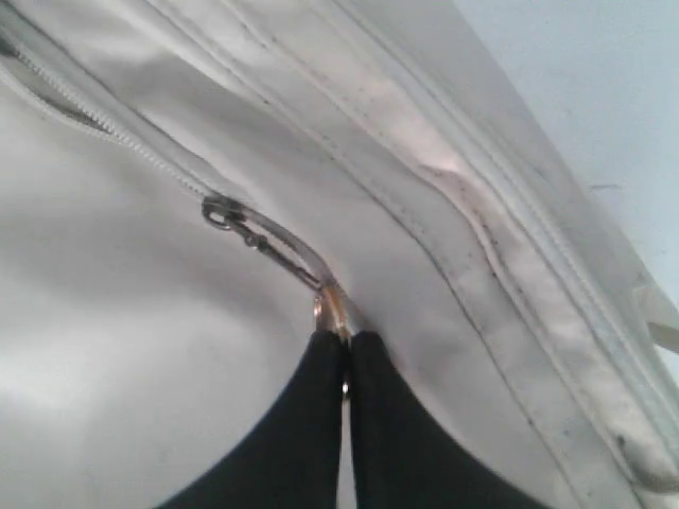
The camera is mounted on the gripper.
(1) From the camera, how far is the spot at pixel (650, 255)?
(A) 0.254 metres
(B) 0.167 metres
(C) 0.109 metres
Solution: A
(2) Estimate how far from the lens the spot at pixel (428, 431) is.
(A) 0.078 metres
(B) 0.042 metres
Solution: A
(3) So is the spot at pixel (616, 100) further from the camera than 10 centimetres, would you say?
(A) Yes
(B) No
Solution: A
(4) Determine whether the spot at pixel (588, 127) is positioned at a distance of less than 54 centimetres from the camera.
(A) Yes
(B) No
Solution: A
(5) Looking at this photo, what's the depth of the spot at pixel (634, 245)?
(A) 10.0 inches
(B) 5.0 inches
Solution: A
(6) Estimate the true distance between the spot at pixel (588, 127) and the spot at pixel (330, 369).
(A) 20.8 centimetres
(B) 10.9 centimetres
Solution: A
